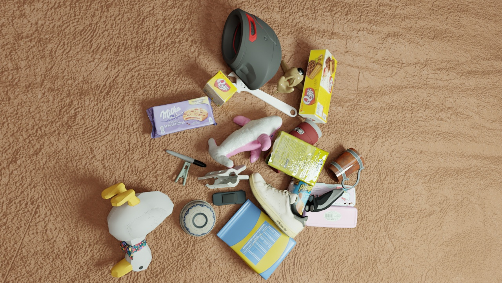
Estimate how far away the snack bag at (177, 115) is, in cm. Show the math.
Opposite edges: (151, 123), (212, 109)
Physical size ≈ 19.7 cm
Size in the image = √((212 - 151)² + (123 - 109)²) = 63 px
Focal length ≈ 360 px
Depth = focal length × physical size / size in the image = 360 × 19.7 / 63 = 112.6 cm
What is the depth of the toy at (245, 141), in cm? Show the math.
Opposite edges: (219, 163), (276, 115)
Physical size ≈ 24.0 cm
Size in the image = √((276 - 219)² + (163 - 115)²) = 75 px
Depth = focal length × physical size / size in the image = 360 × 24.0 / 75 = 115.2 cm
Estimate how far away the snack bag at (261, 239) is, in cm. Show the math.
Opposite edges: (232, 216), (281, 261)
Physical size ≈ 21.6 cm
Size in the image = √((281 - 232)² + (261 - 216)²) = 67 px
Depth = focal length × physical size / size in the image = 360 × 21.6 / 67 = 116.1 cm
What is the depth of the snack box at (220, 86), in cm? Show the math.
Opposite edges: (210, 78), (229, 99)
Physical size ≈ 8.8 cm
Size in the image = √((229 - 210)² + (99 - 78)²) = 28 px
Depth = focal length × physical size / size in the image = 360 × 8.8 / 28 = 113.1 cm
